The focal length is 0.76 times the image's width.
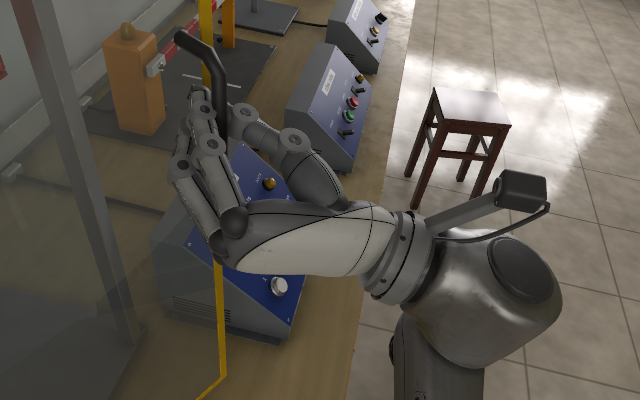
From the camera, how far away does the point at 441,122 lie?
1.814m

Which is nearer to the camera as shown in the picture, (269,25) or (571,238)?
(269,25)

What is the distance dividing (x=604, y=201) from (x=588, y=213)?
14.8cm

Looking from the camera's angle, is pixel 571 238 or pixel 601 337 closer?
pixel 601 337

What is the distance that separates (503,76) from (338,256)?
3.092 m

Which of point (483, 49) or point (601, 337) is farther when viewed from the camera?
point (483, 49)

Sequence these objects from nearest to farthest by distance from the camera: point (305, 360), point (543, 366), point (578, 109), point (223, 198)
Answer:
point (223, 198) < point (305, 360) < point (543, 366) < point (578, 109)

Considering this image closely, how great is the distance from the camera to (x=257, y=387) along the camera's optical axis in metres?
0.680

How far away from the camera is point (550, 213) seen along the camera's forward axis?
2191 millimetres

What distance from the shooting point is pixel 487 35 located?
3472 millimetres

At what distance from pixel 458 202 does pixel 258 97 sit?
4.170ft

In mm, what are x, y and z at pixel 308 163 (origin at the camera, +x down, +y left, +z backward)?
(-23, 7, -302)

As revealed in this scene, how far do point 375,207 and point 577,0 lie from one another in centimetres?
476.3

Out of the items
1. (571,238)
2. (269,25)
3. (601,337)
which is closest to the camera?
(269,25)

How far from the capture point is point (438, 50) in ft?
10.552

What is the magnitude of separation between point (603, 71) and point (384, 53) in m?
2.549

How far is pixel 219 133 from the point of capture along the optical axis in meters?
0.320

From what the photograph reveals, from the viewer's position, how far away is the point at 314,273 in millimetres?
322

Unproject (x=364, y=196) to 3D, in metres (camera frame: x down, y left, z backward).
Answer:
(-0.007, -0.089, -0.982)

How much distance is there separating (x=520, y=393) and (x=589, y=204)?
43.61 inches

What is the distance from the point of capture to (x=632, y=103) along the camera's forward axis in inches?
118.23

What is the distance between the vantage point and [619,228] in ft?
7.124

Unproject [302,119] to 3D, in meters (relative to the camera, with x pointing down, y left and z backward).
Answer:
(-0.158, 0.034, -0.960)
